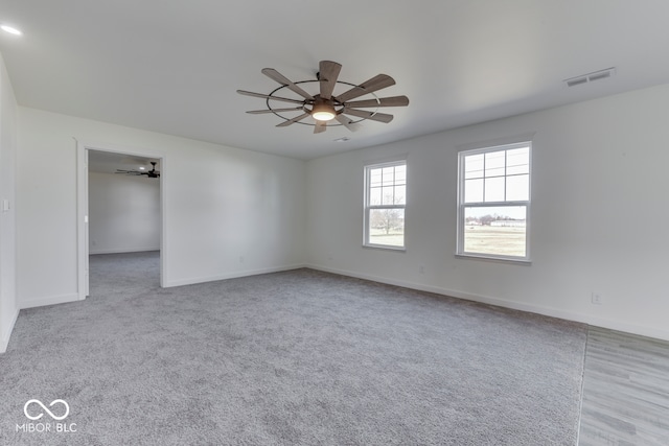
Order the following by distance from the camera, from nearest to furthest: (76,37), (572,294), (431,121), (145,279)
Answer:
1. (76,37)
2. (572,294)
3. (431,121)
4. (145,279)

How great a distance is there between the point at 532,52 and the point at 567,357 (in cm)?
267

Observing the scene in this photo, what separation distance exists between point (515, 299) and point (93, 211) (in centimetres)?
1136

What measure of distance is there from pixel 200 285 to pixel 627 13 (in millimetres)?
5919

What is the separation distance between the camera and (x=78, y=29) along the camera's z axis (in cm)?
226

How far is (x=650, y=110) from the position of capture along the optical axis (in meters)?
3.12

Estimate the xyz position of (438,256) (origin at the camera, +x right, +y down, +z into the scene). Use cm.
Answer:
(167, 54, 475)

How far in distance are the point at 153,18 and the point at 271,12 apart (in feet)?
2.85

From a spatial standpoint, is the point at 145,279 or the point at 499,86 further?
the point at 145,279

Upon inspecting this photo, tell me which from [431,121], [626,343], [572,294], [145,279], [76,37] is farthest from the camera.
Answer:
[145,279]

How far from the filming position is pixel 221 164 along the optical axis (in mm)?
5719

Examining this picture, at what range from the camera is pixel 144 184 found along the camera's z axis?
1023cm

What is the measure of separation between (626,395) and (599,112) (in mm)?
2980

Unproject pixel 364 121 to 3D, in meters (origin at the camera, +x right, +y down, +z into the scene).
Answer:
(0.42, -1.44, 4.18)

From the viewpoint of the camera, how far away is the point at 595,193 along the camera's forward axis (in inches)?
135

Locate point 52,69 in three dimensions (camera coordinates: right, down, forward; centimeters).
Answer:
(-273, -149, 286)

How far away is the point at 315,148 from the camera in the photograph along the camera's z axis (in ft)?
19.5

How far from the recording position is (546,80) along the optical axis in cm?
298

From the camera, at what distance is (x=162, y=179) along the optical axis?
4.97 metres

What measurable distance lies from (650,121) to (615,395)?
286 cm

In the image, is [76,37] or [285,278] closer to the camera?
[76,37]

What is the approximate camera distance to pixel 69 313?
3.64m

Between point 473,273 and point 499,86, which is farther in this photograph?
point 473,273
